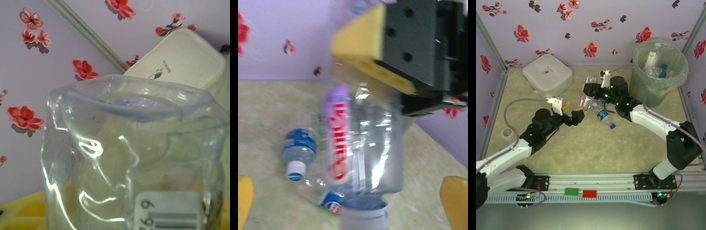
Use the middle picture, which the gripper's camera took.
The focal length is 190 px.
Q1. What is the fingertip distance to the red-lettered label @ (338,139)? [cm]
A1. Estimated at 2.5cm.

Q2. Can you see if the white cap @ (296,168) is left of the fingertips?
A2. yes

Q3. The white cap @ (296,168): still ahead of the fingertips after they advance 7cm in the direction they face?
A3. yes

